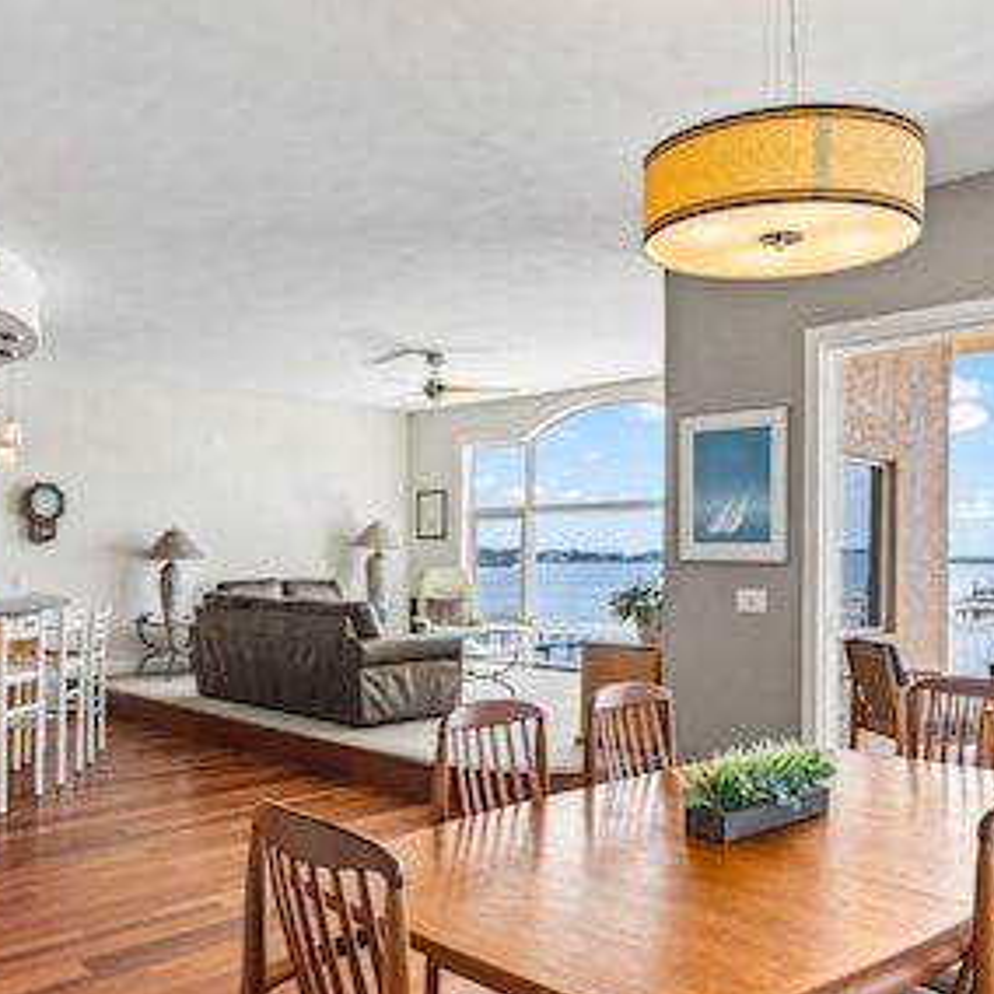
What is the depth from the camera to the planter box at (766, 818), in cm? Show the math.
Edge pixels: (684, 829), (829, 807)
True size across the line of sight ≈ 28.9 cm
Size in pixels = √((829 - 684)² + (829 - 807)²) = 147 px
Focal length ≈ 1070 px
Depth = focal length × true size / size in pixels = 1070 × 28.9 / 147 = 210.4 cm
